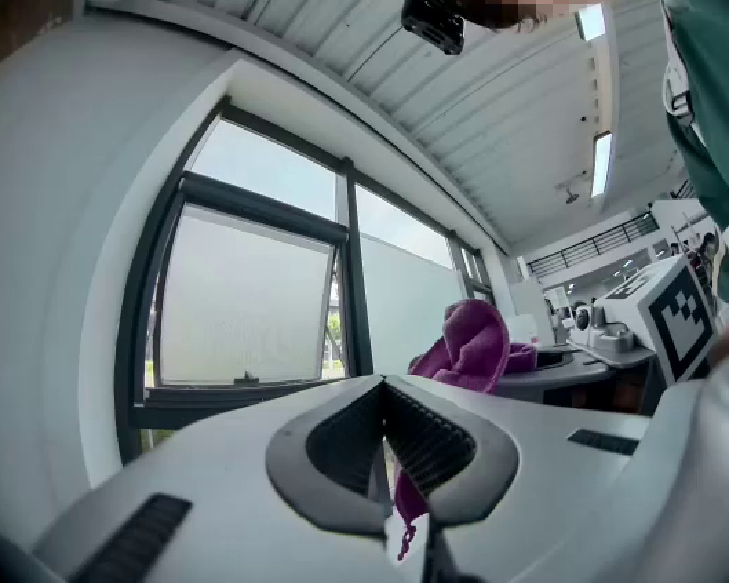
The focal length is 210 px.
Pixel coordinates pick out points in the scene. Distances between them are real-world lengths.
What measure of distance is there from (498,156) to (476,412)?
243.8cm

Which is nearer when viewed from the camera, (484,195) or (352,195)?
(352,195)

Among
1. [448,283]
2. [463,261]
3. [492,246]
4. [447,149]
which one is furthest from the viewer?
[492,246]

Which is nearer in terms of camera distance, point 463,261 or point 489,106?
point 489,106

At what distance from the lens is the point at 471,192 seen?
6.964 ft

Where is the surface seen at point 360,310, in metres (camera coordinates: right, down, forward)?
(-0.021, 0.096, 1.033)

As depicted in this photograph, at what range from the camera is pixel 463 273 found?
7.562 feet

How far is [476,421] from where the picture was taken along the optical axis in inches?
2.35

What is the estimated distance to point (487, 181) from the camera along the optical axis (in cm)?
194.4

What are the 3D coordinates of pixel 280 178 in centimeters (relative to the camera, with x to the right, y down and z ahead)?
(-49.0, -63.6, 105.6)

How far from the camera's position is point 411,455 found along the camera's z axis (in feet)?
0.267

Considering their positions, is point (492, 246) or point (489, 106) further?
point (492, 246)

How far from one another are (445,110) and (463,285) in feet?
5.811

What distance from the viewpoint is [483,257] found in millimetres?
2958

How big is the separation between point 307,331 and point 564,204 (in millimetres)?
3952

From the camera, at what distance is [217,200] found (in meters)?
0.705

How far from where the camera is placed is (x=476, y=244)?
9.415 ft

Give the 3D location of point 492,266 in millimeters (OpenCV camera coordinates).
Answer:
(1967, -363, 2848)

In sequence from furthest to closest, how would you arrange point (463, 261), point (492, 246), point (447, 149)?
point (492, 246) → point (463, 261) → point (447, 149)

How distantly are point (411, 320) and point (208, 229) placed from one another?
1.339 metres

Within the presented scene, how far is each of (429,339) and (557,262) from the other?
4565mm

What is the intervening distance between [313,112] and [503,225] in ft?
10.479

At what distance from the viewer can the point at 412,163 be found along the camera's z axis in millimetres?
1484
